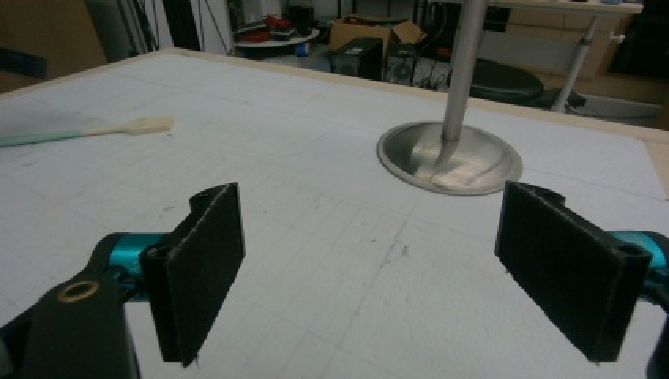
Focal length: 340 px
[request] Could you tell me how far apart point (601, 220) and point (186, 237) really are? Use inches. A rough figure will do.
[reply] Approximately 13 inches.
[request] Could you tell me how far apart point (541, 261) and point (357, 237) really are? Use inches. A rough figure will do.
[reply] Approximately 7 inches.
[request] Could you tell me how far apart point (527, 30) and point (504, 248) really are? Use inches. A rough figure will do.
[reply] Approximately 94 inches.
